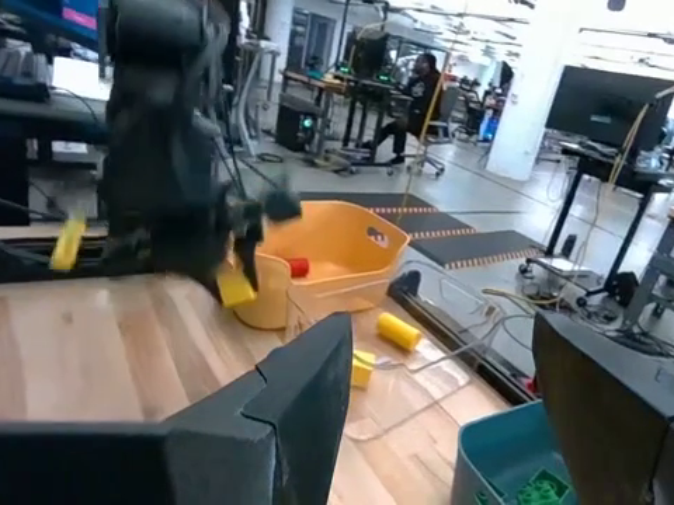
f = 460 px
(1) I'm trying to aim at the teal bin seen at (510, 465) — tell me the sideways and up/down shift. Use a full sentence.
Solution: Relative to where the gripper currently aims, the teal bin seen at (510, 465) lies 10.9 cm right and 32.5 cm down.
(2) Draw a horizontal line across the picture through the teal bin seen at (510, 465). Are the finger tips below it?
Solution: No.
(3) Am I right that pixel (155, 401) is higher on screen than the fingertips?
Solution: No.
